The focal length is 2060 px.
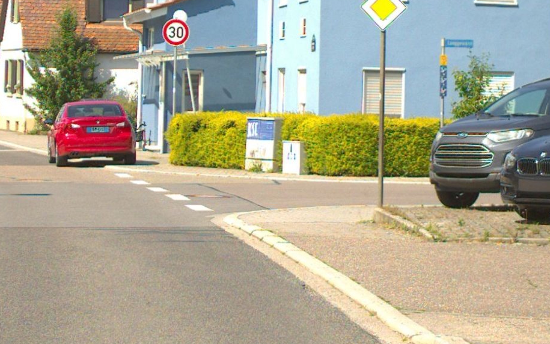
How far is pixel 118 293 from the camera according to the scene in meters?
15.7

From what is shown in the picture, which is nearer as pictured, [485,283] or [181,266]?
[485,283]

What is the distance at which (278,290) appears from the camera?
1598cm

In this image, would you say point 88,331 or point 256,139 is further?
point 256,139

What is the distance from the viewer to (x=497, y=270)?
17356 millimetres

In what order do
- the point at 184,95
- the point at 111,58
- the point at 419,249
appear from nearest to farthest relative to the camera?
the point at 419,249
the point at 184,95
the point at 111,58

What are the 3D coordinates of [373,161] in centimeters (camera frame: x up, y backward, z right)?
(20, -4049, 193)

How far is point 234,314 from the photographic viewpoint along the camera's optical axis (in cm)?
1420

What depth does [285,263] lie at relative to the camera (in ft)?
60.9

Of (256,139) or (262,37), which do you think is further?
(262,37)

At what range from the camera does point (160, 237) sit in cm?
2202

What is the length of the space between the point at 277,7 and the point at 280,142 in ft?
46.1

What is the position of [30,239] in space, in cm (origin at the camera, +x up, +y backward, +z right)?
(-72, -2188, -260)

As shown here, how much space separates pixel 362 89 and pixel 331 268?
28005 mm

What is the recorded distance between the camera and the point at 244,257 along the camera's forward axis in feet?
63.1

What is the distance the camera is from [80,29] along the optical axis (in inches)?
2988

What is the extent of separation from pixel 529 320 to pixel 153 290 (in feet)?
11.2

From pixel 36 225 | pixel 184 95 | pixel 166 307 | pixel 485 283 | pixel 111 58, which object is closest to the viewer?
pixel 166 307

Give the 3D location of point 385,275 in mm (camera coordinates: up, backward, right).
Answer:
(-840, -16890, 903)

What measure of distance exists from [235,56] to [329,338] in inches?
1693

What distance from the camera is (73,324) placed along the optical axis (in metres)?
13.5

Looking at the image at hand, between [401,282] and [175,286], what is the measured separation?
5.85 feet

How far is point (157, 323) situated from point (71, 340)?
1.04 metres
